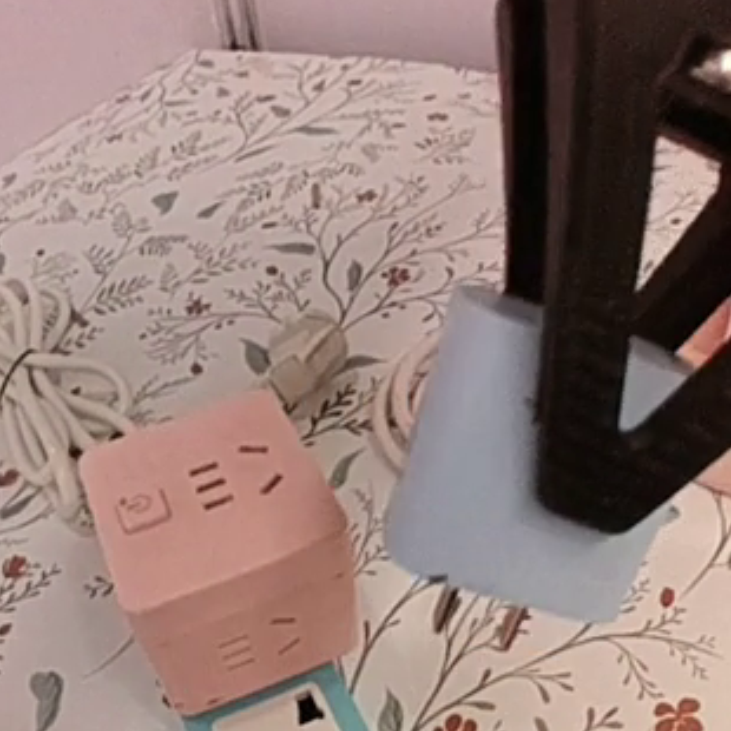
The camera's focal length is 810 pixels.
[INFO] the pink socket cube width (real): 58 millimeters
